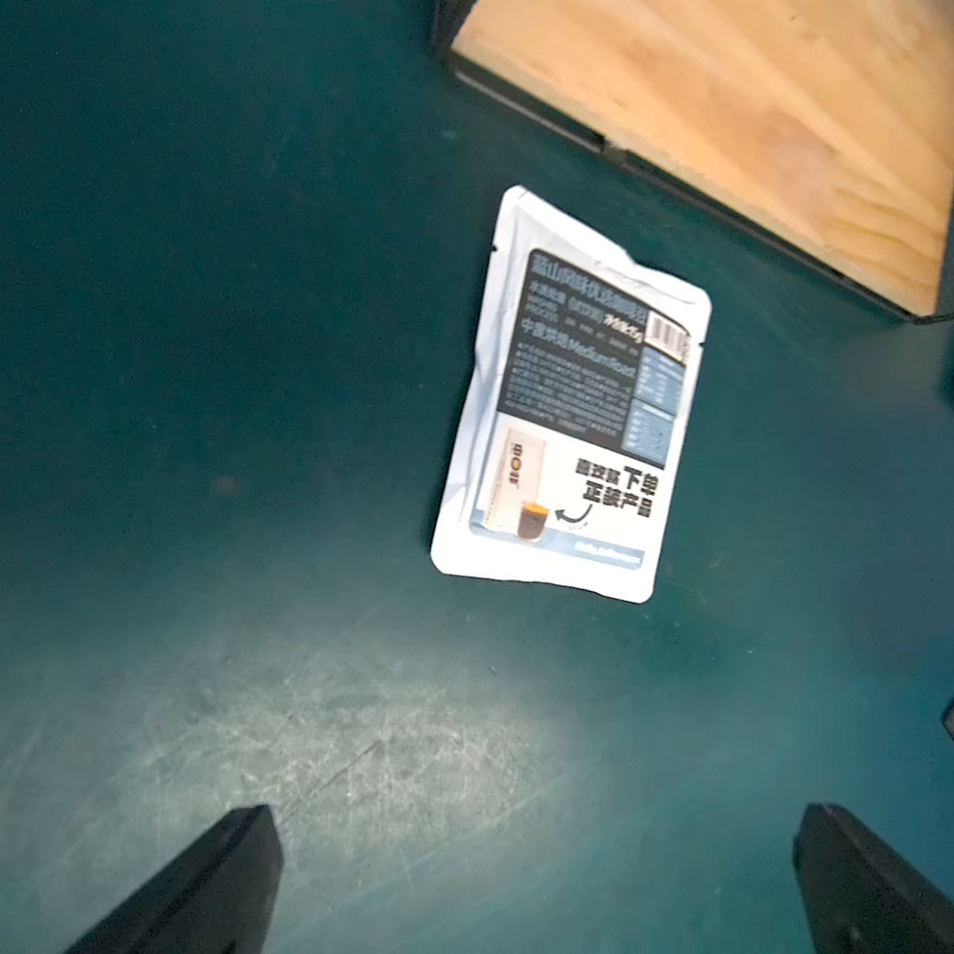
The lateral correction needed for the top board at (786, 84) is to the right.
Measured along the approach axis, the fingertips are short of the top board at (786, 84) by 21.6 cm.
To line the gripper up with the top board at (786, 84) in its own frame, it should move 10.3 cm to the right and 12.8 cm up.
